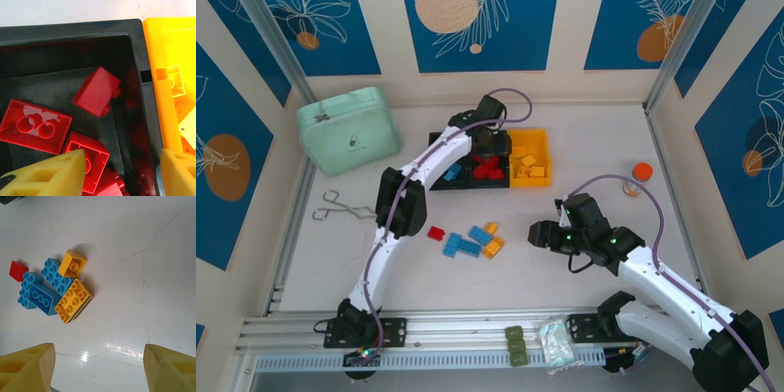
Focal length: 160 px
How far does the hand have to reach forward to get level with the yellow-orange bin at pixel column 163, row 102? Reply in plain English.
Looks like 17 millimeters.
how far left right up down to get on the yellow-orange bin at pixel column 163, row 102
Reply in plain English.
Needs 24 millimeters right and 28 millimeters up to point at the yellow-orange bin at pixel column 163, row 102.
